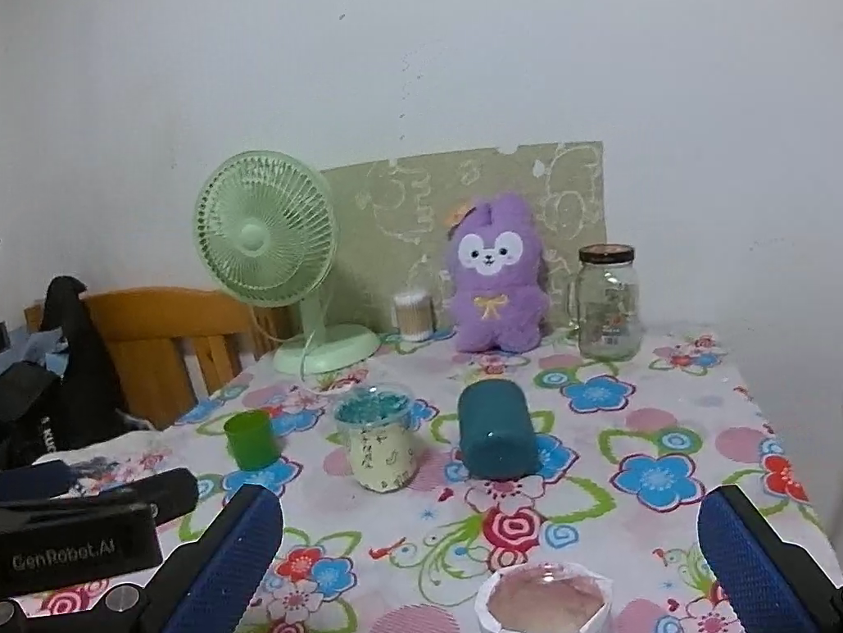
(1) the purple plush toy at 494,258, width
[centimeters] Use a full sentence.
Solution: Width-wise, the purple plush toy at 494,258 comes in at 12.4 cm.
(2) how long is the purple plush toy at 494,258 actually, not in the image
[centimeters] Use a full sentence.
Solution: The real-world length of the purple plush toy at 494,258 comes to approximately 22.2 cm.
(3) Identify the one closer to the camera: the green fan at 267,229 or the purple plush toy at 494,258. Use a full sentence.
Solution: Between the green fan at 267,229 and the purple plush toy at 494,258, the one closer to the camera is the green fan.
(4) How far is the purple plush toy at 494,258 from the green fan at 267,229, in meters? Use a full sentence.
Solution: Going straight from the purple plush toy at 494,258 to the green fan at 267,229 covers 0.310 m.
